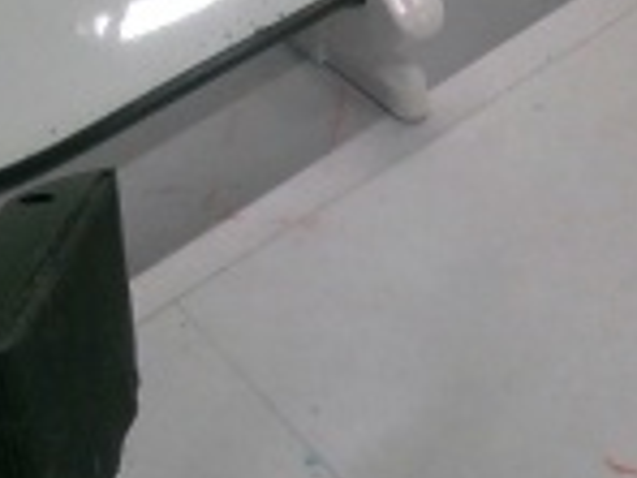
Question: Work out whether the spot at (462,75) or the spot at (359,294) is the more distant one. Answer in JSON.
Answer: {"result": "spot at (462,75)"}

Question: Work out whether the spot at (62,398) or the spot at (449,36) is the more distant one. Answer in JSON.
Answer: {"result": "spot at (449,36)"}

Question: Work out whether the spot at (15,437) or the spot at (213,148) is the more distant one. Answer in JSON.
Answer: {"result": "spot at (213,148)"}

